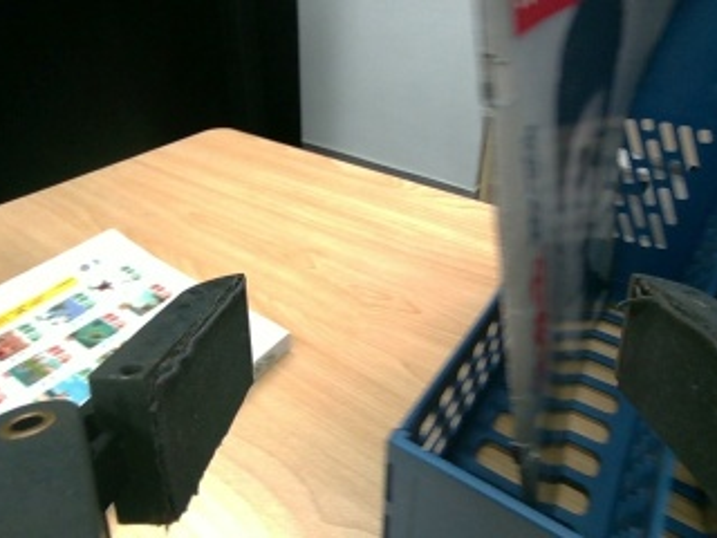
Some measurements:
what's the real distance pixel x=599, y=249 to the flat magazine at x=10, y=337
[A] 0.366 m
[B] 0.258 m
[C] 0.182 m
[A]

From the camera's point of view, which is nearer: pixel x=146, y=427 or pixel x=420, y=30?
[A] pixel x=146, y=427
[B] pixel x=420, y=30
[A]

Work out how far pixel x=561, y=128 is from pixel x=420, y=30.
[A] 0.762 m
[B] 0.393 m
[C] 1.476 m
[C]

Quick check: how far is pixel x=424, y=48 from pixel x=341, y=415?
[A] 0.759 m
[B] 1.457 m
[B]

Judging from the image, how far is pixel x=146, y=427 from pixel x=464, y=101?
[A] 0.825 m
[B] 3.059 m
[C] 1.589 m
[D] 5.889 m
[C]

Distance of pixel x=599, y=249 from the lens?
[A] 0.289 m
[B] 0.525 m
[A]

